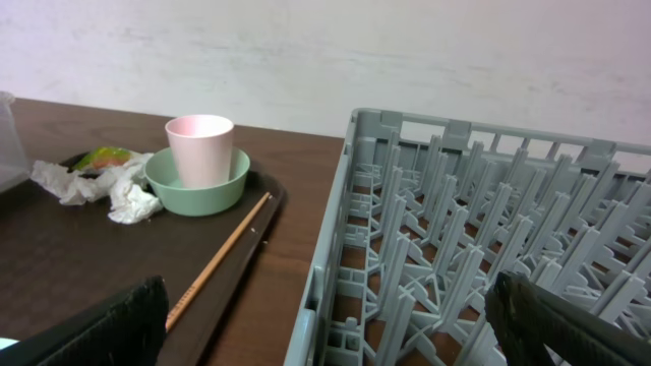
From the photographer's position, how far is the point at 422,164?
48.6 cm

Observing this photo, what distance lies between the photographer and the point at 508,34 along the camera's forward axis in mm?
498

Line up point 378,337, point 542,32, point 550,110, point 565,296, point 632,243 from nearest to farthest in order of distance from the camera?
point 378,337 < point 565,296 < point 632,243 < point 542,32 < point 550,110

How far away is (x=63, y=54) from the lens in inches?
23.77

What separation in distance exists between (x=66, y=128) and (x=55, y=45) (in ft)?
0.572

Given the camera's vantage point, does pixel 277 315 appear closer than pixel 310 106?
Yes

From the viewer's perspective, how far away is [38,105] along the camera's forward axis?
2.071ft

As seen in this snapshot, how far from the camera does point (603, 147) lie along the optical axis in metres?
0.437

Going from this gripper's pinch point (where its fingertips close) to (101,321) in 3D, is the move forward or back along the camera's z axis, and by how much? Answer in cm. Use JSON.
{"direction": "back", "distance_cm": 2.4}

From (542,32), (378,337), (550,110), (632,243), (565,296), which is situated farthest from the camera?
(550,110)

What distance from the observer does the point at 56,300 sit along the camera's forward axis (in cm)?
26.7

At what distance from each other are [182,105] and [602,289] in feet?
2.180

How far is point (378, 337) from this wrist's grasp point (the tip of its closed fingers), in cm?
19.2

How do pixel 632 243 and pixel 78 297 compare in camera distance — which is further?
pixel 632 243

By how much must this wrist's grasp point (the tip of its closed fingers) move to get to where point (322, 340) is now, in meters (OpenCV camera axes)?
(0.000, 0.072, 0.127)

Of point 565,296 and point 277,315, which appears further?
point 565,296

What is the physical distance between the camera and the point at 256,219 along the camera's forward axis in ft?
1.228

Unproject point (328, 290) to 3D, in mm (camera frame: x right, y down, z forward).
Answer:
(4, 72, 219)

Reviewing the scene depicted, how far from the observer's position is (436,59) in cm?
52.8

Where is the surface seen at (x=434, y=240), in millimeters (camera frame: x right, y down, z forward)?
(123, 64, 361)

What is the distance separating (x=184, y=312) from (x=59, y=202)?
9.17 inches

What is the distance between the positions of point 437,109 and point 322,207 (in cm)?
29.5

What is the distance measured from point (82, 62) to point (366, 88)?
0.525 meters

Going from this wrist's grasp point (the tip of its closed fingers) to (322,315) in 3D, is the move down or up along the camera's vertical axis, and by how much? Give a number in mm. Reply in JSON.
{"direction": "down", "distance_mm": 48}

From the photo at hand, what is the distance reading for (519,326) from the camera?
0.076 meters

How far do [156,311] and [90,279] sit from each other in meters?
0.256

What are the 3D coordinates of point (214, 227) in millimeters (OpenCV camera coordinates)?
(-118, 50, 358)
